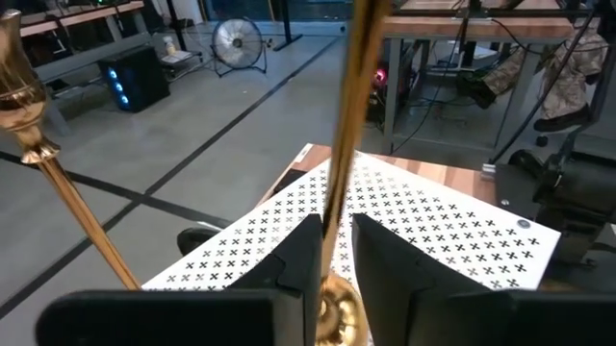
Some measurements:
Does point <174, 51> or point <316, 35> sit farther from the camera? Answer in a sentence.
Of point <174, 51> and point <316, 35>, the one sitting further away is point <316, 35>.
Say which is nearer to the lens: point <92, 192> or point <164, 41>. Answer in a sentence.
Checking point <92, 192> against point <164, 41>, the one with less depth is point <92, 192>.
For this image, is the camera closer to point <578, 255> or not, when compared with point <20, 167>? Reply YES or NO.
YES.
